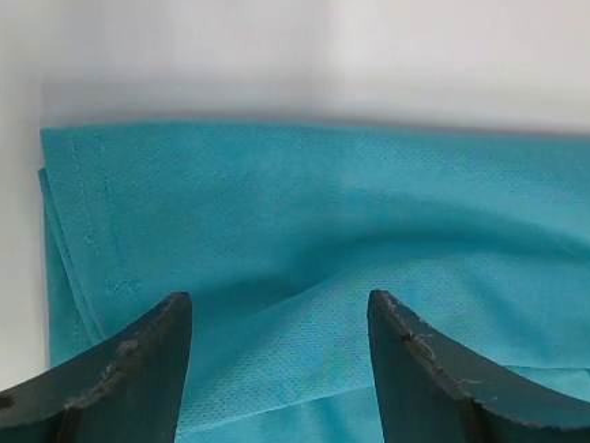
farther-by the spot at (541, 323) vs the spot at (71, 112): 2.2 inches.
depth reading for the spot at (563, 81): 8.8 inches.
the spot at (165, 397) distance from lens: 4.6 inches.
